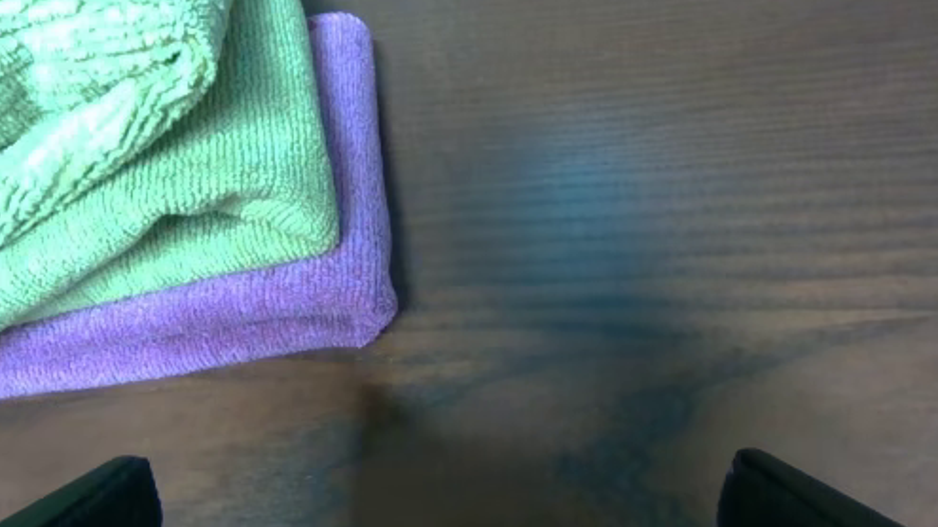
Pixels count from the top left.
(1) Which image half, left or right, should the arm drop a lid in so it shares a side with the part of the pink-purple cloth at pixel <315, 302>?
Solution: left
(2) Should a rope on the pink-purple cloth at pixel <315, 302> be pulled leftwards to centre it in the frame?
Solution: no
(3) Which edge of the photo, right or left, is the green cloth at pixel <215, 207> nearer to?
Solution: left
